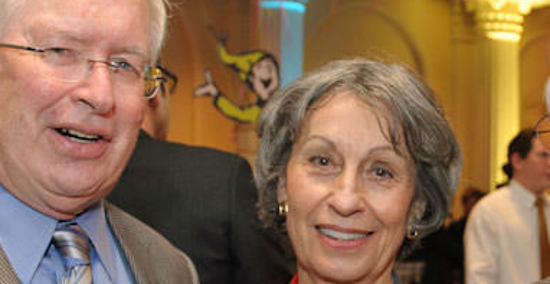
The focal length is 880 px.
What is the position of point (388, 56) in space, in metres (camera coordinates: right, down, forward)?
(0.25, -0.19, 1.96)

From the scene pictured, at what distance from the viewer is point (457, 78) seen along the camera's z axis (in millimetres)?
11846

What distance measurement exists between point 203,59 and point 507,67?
4155mm

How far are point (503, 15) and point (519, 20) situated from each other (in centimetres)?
29

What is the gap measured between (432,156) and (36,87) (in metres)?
0.82

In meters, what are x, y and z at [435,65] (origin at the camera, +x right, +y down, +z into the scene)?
(2.17, -1.03, 11.78)

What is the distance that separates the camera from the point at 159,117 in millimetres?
2894

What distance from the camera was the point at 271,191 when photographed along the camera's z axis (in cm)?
203

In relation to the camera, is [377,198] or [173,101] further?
[173,101]

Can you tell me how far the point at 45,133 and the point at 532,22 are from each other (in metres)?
12.1

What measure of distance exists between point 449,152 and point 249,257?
97 cm

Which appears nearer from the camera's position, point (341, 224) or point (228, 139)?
point (341, 224)

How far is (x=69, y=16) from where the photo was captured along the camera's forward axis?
4.71 feet

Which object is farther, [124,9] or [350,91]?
[350,91]

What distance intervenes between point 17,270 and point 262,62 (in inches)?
116

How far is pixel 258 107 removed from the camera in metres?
3.95

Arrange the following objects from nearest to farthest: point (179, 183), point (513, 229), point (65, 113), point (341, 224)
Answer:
point (65, 113)
point (341, 224)
point (179, 183)
point (513, 229)

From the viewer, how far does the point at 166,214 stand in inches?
104

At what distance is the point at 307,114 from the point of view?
1853 millimetres

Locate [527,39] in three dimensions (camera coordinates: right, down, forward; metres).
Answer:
(3.69, -1.50, 12.64)

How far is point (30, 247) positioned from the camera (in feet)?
4.82

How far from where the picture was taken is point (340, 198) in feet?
5.75

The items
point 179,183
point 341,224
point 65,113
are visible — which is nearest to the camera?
point 65,113
